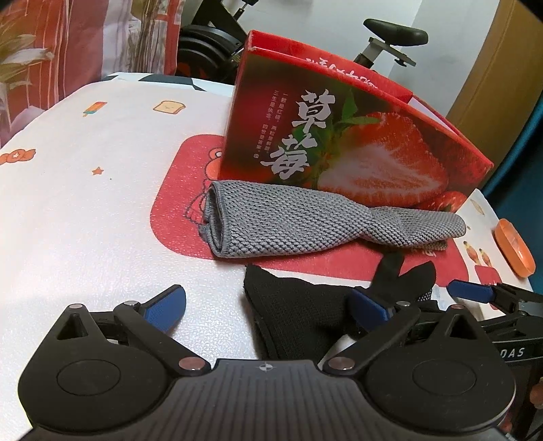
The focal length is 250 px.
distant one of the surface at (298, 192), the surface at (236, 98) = the surface at (298, 192)
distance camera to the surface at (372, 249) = 0.233 meters
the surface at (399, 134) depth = 0.190 meters
